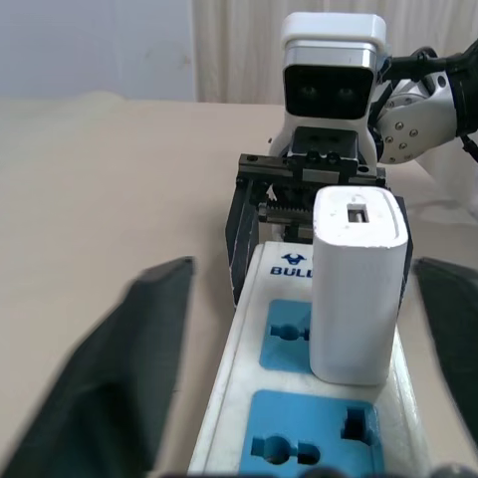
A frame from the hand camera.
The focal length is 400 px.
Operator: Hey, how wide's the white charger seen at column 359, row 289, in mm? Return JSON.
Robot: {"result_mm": 24}
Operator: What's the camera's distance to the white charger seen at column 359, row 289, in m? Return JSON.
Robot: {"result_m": 0.101}
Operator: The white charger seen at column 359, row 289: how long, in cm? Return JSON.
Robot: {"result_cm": 6.0}
